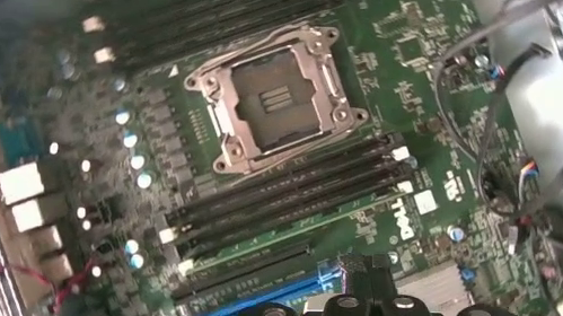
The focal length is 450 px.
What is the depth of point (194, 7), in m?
0.282
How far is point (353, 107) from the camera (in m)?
0.286
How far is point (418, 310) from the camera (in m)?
0.096
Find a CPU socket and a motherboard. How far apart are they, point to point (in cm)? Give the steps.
CPU socket: at (274, 96), depth ≈ 28.3 cm
Motherboard: at (235, 126), depth ≈ 27.5 cm
Gap in the image plane ≈ 3.0 cm
Depth gap = 28.3 - 27.5 = 0.8 cm
Distance = √(gap in the image plane² + depth gap²) = √(3.0² + 0.8²) = 3.1 cm
